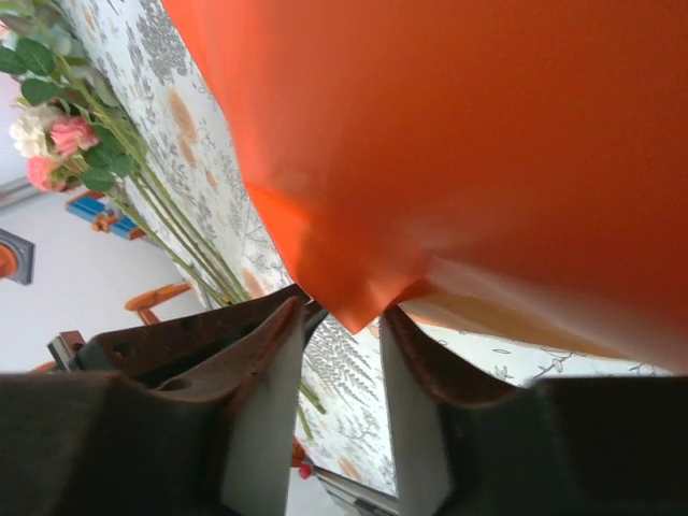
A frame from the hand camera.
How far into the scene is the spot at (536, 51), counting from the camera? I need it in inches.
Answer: Approximately 3.4 in.
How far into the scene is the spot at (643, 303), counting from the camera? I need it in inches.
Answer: Approximately 3.8 in.
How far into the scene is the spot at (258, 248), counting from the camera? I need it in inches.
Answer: Approximately 13.8 in.
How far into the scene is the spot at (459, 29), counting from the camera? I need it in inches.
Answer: Approximately 3.8 in.
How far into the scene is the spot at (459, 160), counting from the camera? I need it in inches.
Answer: Approximately 4.3 in.
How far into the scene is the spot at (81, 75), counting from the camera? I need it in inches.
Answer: Approximately 17.9 in.
